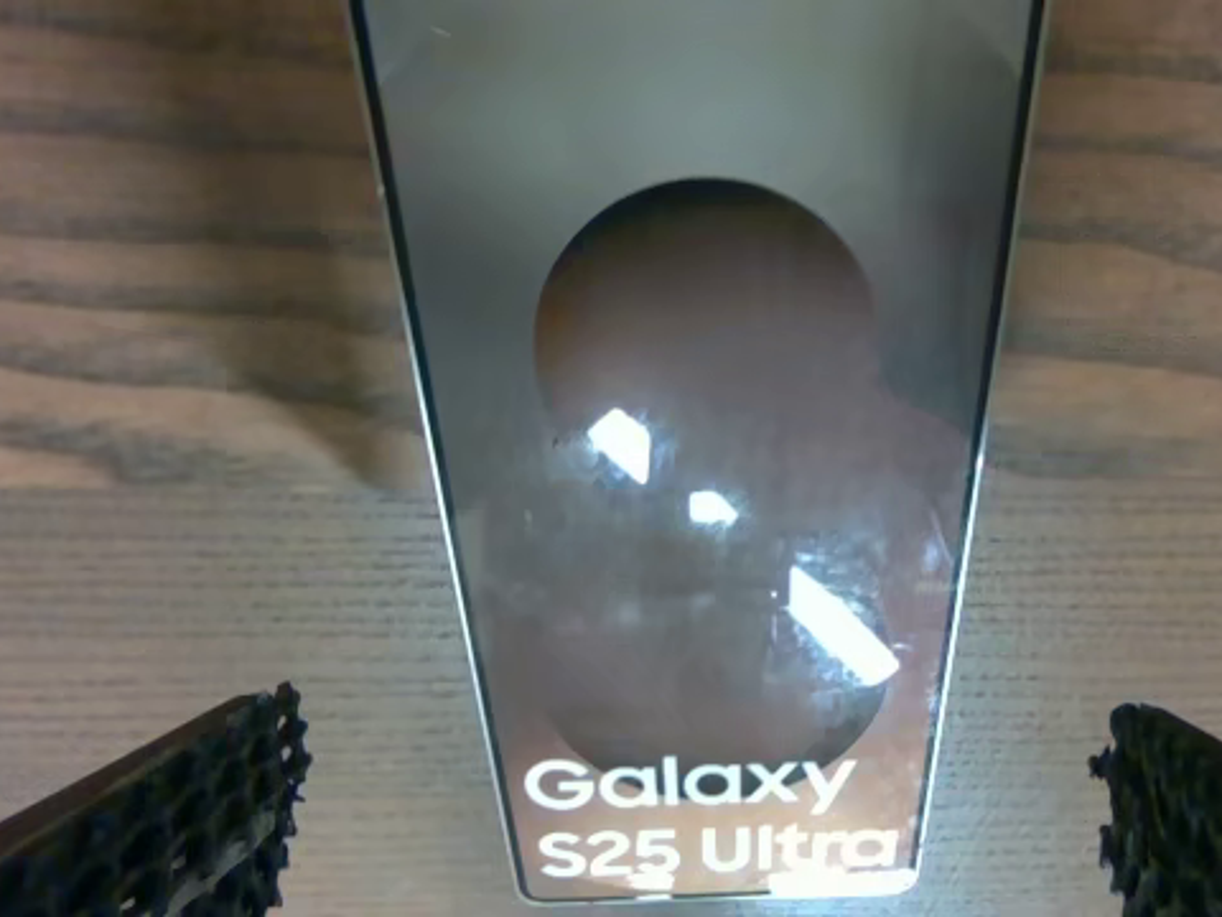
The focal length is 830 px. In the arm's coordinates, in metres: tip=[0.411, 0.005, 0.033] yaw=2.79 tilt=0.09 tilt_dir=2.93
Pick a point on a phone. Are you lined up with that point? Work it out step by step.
Phone: at (701, 179)
Where the gripper would land: (694, 580)
Gap right in the picture ≈ 0.001 m
Gap up in the picture ≈ 0.059 m
Picture right, in the arm's axes = (cos(yaw), sin(yaw)) = (cos(2.79), sin(2.79)) = (-0.939, 0.344)
Picture up, in the arm's axes = (-sin(yaw), cos(yaw)) = (-0.344, -0.939)
Move = gap right * picture right + gap up * picture up = 0.001 * (-0.939, 0.344) + 0.059 * (-0.344, -0.939) = (-0.021, -0.055) m
Target = tip + move = (0.411, 0.005) + (-0.021, -0.055) = (0.390, -0.050) m
Distance to move = sqrt((-0.021)^2 + (-0.055)^2) = 0.059 m
Lined up (within 0.02 m)? 0.059 >= 0.02, so no
